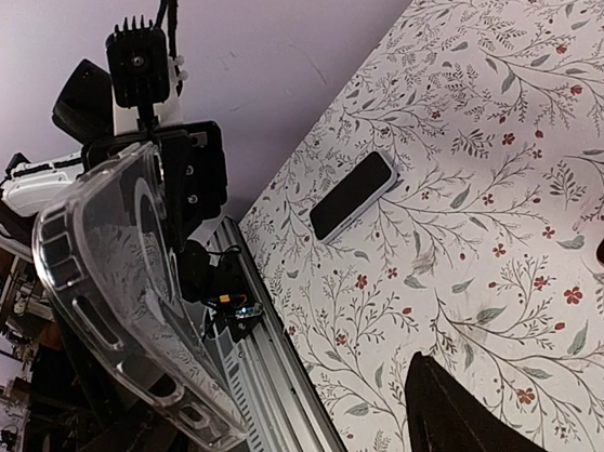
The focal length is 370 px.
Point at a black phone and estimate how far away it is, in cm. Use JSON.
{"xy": [371, 178], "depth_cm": 50.5}
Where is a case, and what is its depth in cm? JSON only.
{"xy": [102, 256], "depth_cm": 6.2}
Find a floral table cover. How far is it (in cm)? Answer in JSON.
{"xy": [498, 94], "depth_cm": 41.5}
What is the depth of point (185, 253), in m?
0.549
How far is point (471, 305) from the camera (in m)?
0.325
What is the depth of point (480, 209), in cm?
36.9
